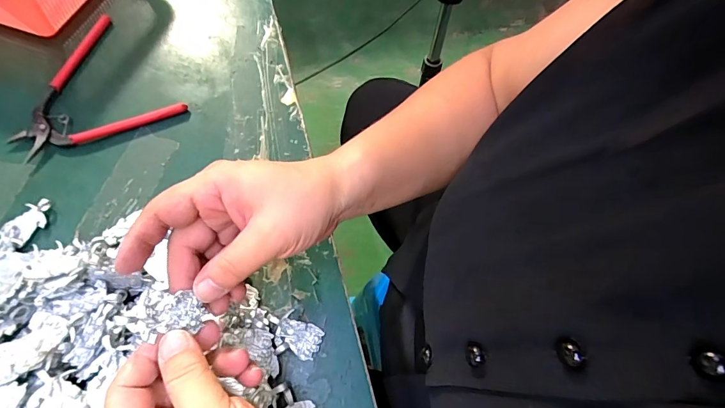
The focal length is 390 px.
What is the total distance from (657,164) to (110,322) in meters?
0.32

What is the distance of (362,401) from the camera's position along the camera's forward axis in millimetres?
268

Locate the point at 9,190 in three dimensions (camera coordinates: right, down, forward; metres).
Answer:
(-0.300, -0.011, 0.327)

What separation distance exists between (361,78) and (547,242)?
1260 mm

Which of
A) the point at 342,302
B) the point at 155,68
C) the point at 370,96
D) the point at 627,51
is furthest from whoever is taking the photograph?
the point at 370,96

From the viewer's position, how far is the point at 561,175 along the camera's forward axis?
179 mm

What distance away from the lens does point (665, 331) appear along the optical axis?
0.446 ft

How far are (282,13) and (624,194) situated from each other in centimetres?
155.6

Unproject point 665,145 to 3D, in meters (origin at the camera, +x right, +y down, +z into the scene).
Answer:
(0.120, -0.023, 0.153)

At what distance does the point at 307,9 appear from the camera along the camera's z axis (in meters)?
1.56

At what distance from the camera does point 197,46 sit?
0.40 metres

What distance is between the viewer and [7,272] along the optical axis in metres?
0.28

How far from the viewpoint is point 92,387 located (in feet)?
0.78

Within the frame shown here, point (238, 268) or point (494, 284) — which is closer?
point (494, 284)

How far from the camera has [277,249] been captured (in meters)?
0.21

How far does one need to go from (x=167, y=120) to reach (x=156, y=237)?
0.610 ft

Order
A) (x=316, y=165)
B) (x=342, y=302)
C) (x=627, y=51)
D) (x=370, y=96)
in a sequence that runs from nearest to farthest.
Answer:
(x=627, y=51) → (x=316, y=165) → (x=342, y=302) → (x=370, y=96)

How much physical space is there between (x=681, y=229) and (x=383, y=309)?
0.27m

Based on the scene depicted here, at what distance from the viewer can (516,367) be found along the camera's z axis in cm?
16.6

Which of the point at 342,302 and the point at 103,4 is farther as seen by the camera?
the point at 103,4

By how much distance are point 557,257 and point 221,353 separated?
18.3 centimetres

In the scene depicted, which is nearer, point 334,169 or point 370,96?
point 334,169

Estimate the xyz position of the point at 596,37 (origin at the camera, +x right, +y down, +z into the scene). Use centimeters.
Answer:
(11.5, -8.2, 18.9)
